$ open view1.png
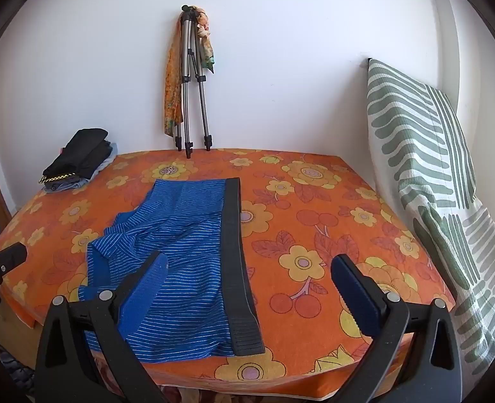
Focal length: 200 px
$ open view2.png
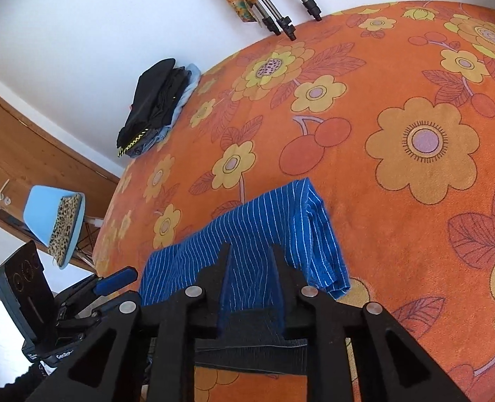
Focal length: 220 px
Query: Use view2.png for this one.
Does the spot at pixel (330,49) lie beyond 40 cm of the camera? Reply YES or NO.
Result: NO.
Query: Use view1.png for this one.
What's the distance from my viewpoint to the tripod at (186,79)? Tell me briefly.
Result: Estimated at 47.0 cm.
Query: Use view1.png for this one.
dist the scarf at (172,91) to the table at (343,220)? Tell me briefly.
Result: Straight line: 60.6 cm.
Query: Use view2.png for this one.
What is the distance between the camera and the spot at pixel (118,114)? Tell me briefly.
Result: Roughly 90.8 cm.
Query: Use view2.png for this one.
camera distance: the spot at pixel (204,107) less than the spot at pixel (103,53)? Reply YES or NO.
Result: YES.
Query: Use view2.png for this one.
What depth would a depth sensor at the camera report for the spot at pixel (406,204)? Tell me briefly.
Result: Its depth is about 12.1 cm.
